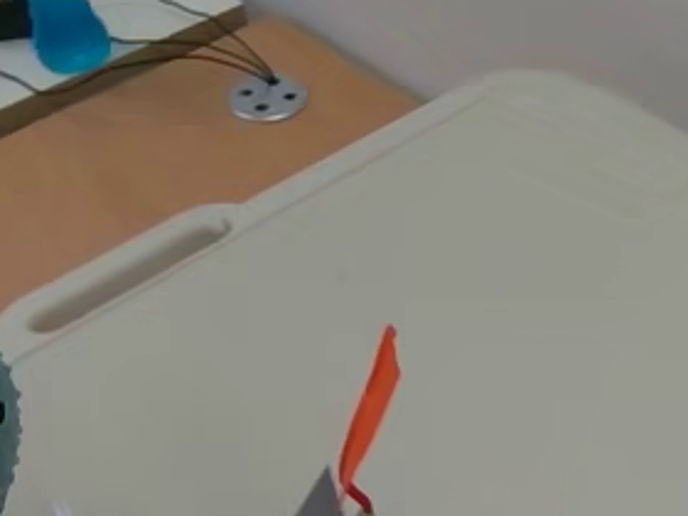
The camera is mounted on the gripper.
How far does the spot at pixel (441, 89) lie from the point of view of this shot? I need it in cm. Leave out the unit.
89.7

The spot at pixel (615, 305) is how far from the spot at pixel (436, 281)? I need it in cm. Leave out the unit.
8.3

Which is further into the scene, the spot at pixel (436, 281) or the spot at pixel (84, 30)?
spot at pixel (84, 30)

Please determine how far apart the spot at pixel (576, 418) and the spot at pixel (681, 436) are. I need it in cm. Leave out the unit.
4.3

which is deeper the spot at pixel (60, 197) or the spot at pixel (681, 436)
spot at pixel (60, 197)

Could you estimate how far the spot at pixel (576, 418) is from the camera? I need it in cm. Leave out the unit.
38.0

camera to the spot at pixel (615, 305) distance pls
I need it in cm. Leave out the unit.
42.3

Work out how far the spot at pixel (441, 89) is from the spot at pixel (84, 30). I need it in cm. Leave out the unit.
34.8

